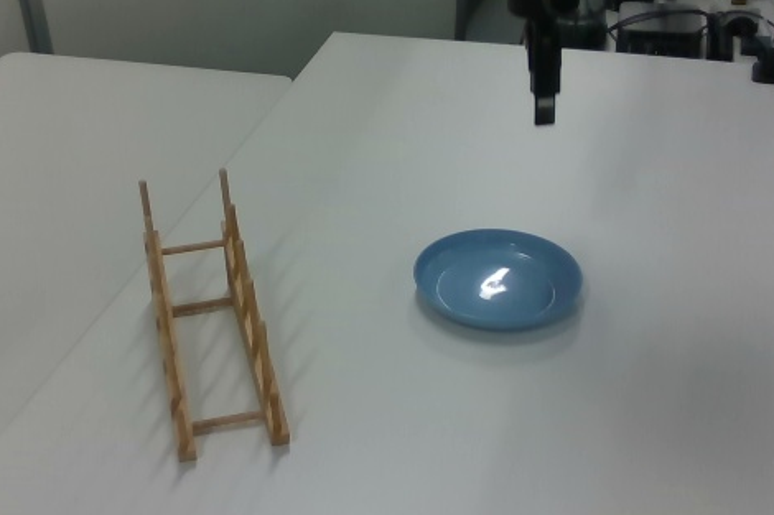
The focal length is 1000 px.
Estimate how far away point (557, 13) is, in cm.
105.3
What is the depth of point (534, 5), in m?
1.051
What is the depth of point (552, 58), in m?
1.046
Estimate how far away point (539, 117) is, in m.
1.108
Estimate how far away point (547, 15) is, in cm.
105.3
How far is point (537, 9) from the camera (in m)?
1.052
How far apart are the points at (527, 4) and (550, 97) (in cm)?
10.3
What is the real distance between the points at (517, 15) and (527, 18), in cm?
1.3
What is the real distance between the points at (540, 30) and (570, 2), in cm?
4.0
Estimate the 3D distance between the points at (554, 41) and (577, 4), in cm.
6.0
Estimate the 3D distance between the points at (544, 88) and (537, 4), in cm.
8.6
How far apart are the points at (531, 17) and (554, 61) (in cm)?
5.5
